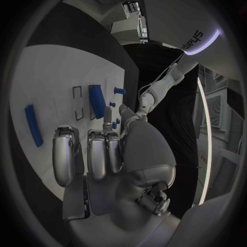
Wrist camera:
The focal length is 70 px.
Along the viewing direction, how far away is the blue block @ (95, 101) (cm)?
14.2 centimeters
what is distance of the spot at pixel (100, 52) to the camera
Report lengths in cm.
14.6 centimeters
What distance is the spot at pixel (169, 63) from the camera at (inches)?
35.5 inches
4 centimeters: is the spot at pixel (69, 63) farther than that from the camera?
yes
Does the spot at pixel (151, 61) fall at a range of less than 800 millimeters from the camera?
no
